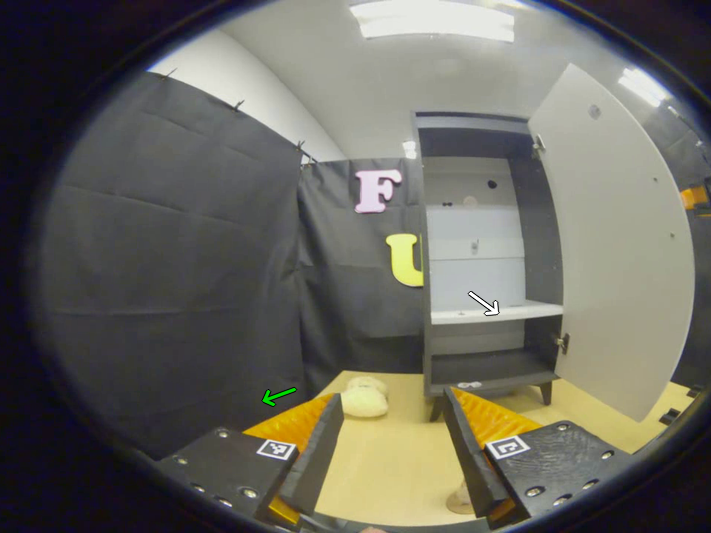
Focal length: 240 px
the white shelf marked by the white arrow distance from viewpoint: 49.3 cm.
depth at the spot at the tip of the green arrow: 87.5 cm.
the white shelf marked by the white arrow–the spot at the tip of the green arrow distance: 103.3 cm.
